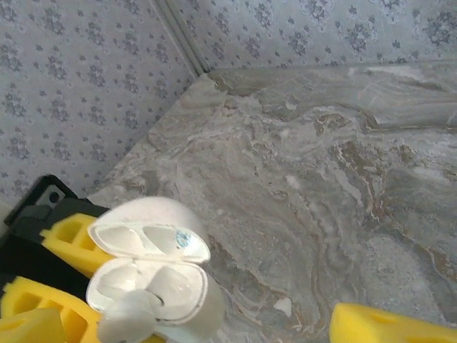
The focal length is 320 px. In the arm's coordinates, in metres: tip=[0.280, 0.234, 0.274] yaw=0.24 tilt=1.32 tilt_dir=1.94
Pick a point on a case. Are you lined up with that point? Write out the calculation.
Case: at (175, 294)
Going straight down, the gripper lands at: (197, 321)
Error right in the image ≈ -0.003 m
Error up in the image ≈ 0.007 m
Image right, in the arm's axes = (cos(yaw), sin(yaw)) = (cos(0.24), sin(0.24)) = (0.971, 0.238)
Image up, in the arm's axes = (-sin(yaw), cos(yaw)) = (-0.238, 0.971)
Move = error right · image right + error up · image up = -0.003 · (0.971, 0.238) + 0.007 · (-0.238, 0.971) = (-0.005, 0.006) m
Target = tip + move = (0.280, 0.234) + (-0.005, 0.006) = (0.275, 0.240) m
Distance to move = √((-0.005)² + 0.006²) = 0.008 m
Lined up (within 0.02 m)? 0.008 < 0.02, so yes
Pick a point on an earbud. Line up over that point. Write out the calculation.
Earbud: at (126, 323)
Going straight down, the gripper lands at: (197, 321)
Error right in the image ≈ -0.016 m
Error up in the image ≈ -0.002 m
Image right, in the arm's axes = (cos(yaw), sin(yaw)) = (cos(0.24), sin(0.24)) = (0.971, 0.238)
Image up, in the arm's axes = (-sin(yaw), cos(yaw)) = (-0.238, 0.971)
Move = error right · image right + error up · image up = -0.016 · (0.971, 0.238) + (-0.002) · (-0.238, 0.971) = (-0.015, -0.006) m
Target = tip + move = (0.280, 0.234) + (-0.015, -0.006) = (0.265, 0.228) m
Distance to move = √((-0.015)² + (-0.006)²) = 0.016 m
Lined up before the move (within 0.02 m)? 0.016 < 0.02, so yes
